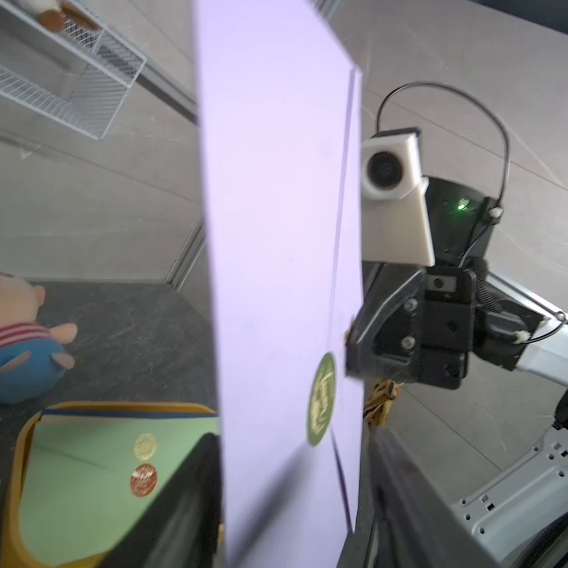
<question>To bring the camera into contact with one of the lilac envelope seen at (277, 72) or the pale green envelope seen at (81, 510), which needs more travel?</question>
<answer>the pale green envelope</answer>
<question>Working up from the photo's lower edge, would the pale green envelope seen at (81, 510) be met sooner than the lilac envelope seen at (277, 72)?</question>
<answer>yes</answer>
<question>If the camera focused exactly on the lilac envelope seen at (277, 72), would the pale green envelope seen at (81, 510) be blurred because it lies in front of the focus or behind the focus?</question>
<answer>behind the focus</answer>
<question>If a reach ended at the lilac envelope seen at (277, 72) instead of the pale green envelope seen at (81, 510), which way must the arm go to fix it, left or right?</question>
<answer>left</answer>
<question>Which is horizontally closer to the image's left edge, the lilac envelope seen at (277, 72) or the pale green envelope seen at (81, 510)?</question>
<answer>the pale green envelope</answer>
